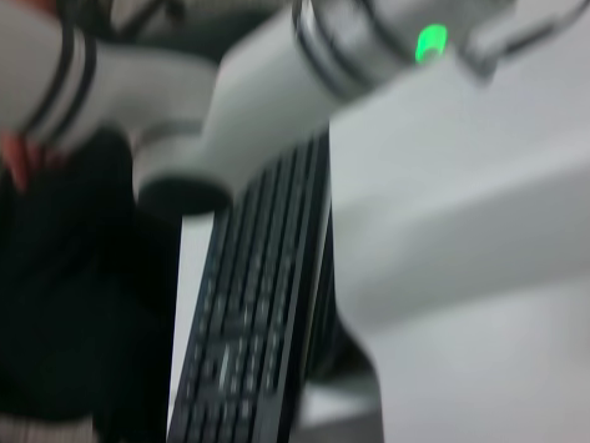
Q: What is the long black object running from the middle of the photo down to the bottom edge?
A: It is a computer keyboard.
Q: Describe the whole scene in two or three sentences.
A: A blurry, tilted view shows a black keyboard on a white surface, with white, rounded robot-like parts with dark bands crossing above it. A small green light glows near the top, and a dark area fills the left side.
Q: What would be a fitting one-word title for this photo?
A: Workspace
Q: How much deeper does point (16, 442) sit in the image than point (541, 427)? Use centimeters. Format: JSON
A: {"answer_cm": 127.9}
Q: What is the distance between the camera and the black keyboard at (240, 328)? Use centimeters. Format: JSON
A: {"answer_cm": 45.8}
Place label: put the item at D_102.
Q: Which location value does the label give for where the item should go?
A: The label says the item should go at D_102.
